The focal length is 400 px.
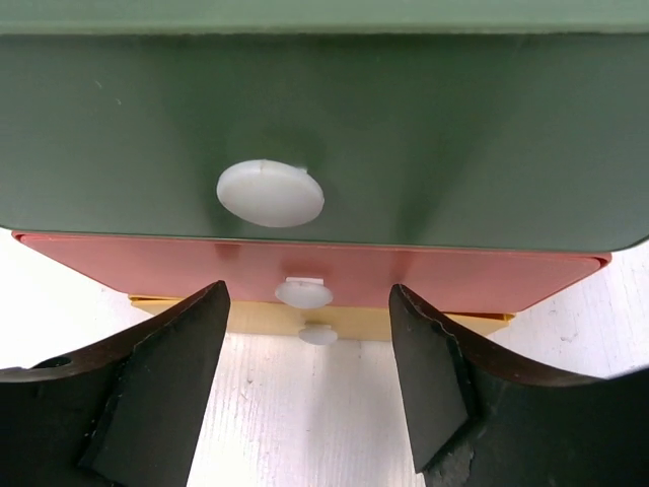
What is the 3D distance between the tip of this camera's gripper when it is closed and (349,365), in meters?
0.113

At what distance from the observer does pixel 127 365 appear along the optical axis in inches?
2.97

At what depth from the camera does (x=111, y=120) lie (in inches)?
2.70

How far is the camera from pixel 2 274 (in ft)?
0.926

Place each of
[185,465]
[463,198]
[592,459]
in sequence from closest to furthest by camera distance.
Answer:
1. [592,459]
2. [463,198]
3. [185,465]

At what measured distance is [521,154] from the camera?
0.069m

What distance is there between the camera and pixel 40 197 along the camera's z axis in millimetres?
99

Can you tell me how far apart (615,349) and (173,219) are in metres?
0.266

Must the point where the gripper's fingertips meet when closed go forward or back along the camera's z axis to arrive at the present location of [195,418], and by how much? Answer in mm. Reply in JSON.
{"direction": "back", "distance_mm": 36}

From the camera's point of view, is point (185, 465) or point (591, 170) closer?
point (591, 170)

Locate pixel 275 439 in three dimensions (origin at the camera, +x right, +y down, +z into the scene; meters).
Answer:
(-0.029, 0.112, 0.232)

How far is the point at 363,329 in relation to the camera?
0.218 metres

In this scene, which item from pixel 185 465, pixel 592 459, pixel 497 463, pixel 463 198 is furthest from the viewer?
pixel 185 465

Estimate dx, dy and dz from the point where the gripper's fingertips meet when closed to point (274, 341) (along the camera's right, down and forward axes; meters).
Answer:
(-0.026, 0.042, 0.104)

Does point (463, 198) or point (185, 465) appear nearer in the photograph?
point (463, 198)

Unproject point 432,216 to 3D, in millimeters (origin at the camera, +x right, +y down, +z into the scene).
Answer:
(25, -8, 94)

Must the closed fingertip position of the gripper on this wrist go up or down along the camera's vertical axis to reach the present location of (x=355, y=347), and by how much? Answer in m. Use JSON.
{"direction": "down", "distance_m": 0.045}

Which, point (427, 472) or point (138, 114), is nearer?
point (138, 114)

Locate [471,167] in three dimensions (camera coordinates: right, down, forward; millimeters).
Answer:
(27, -15, 74)

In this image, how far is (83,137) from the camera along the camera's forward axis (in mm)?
74

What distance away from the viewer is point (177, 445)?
10.0cm

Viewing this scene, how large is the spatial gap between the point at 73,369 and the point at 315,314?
0.131m

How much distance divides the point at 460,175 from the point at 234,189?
4.3 cm

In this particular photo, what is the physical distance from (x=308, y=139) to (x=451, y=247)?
0.058 meters

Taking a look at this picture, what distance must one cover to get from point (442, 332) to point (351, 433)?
16.1 centimetres

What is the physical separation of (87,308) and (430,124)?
0.279 metres

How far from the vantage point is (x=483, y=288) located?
5.66 inches
